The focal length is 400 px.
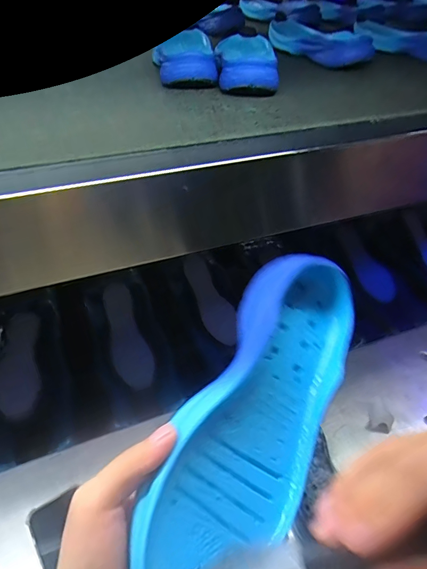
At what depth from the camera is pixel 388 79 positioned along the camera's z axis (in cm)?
62.5

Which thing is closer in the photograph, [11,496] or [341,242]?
[11,496]

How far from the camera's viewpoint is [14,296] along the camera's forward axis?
843 millimetres

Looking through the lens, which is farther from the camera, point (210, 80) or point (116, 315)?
point (116, 315)

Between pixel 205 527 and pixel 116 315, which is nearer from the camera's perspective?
pixel 205 527

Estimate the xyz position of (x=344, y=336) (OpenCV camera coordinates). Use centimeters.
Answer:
(9.4, 3.7, 28.5)

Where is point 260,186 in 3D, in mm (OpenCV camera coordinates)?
(95, -199, 807)

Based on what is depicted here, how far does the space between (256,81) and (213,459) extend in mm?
441

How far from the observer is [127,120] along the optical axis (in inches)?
17.21

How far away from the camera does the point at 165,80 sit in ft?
1.696

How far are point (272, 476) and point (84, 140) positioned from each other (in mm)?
341

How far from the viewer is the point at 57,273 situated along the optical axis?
2.679 feet

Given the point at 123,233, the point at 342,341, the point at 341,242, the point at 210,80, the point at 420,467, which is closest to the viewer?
the point at 420,467

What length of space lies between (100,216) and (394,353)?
62.9 centimetres

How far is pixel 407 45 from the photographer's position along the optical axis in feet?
2.301

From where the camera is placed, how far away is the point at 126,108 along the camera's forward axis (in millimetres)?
465

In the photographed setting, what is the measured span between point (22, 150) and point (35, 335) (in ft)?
1.383

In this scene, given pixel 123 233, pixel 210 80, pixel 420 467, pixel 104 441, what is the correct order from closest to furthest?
pixel 420 467
pixel 210 80
pixel 104 441
pixel 123 233

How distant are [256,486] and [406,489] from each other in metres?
0.095

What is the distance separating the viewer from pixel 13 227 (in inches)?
29.71

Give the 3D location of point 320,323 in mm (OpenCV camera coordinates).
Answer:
(78, 28, 290)

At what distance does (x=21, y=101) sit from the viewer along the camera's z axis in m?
0.473

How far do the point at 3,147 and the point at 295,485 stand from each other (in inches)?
14.84
